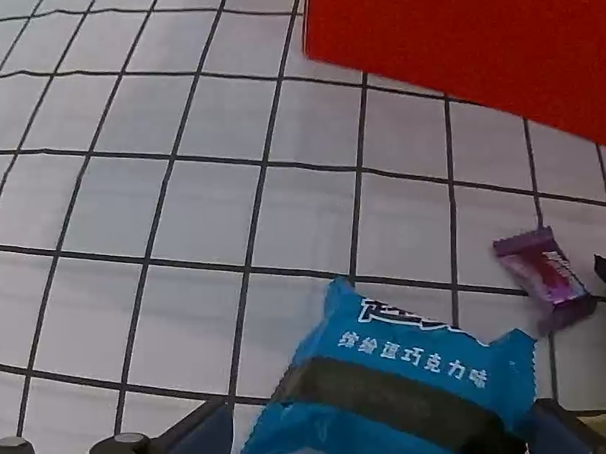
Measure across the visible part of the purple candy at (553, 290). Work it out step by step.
Actual span ≈ 4.1 cm
Edge pixels: (518, 234), (574, 323)
Span in the image = √((574 - 518)² + (323 - 234)²) = 105 px
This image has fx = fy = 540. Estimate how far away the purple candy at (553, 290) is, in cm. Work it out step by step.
Distance = focal length · actual span / span in the image = 540 · 4.1 / 105 = 21.1 cm
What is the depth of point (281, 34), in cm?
23.7
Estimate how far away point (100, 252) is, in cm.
18.0
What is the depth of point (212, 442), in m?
0.115
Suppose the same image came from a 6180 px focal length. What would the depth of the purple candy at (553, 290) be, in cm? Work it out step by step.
Distance = focal length · actual span / span in the image = 6180 · 4.1 / 105 = 241.3 cm
